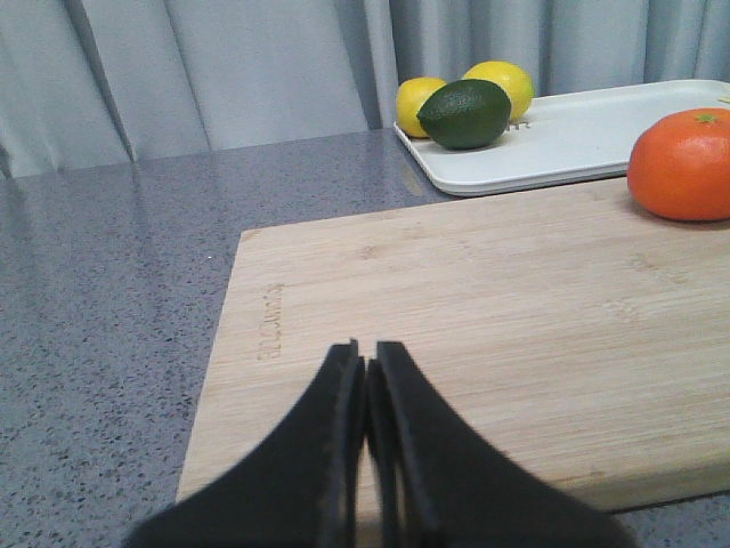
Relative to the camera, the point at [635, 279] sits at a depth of 26.4 cm.
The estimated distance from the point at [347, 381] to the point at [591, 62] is 70.7 cm.
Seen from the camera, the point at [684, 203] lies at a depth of 29.8 cm.
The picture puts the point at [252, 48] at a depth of 61.5 cm.
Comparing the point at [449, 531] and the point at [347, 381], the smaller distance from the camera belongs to the point at [449, 531].
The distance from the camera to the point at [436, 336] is 23.7 cm.
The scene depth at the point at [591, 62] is 69.7 cm.
